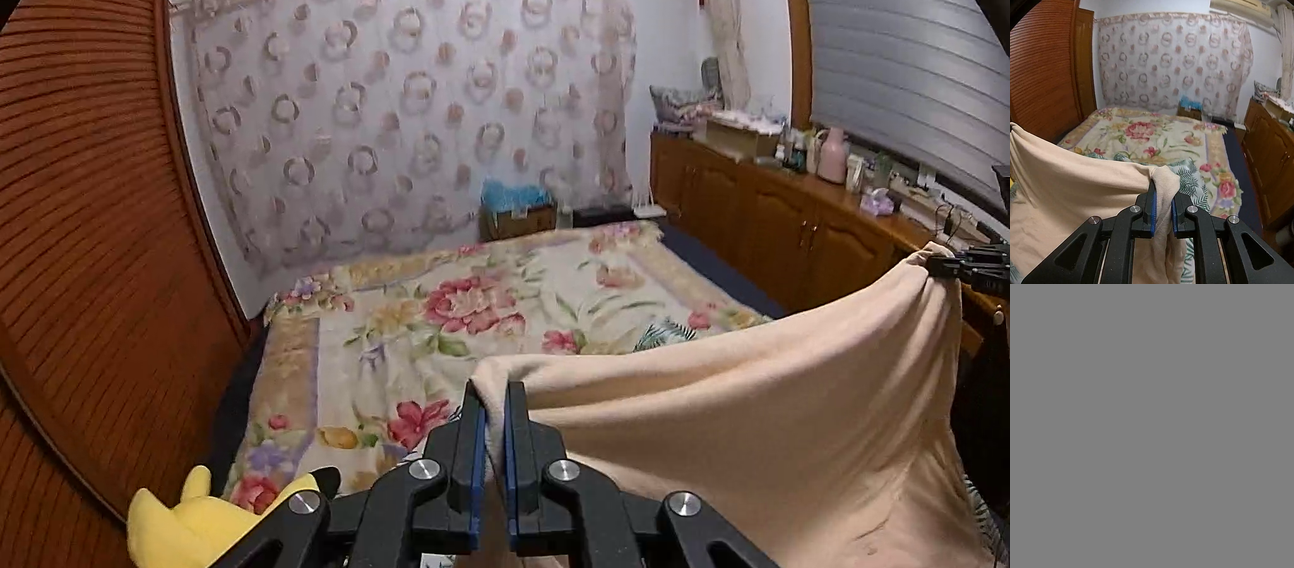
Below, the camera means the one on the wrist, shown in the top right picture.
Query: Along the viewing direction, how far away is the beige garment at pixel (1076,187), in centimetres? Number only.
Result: 12.6
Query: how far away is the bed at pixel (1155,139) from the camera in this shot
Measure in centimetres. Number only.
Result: 101.0
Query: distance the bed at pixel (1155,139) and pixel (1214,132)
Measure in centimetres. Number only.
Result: 53.7
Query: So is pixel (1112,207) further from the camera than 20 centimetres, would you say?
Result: No.
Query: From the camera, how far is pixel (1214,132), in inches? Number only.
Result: 43.8
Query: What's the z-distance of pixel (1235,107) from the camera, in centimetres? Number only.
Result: 162.0
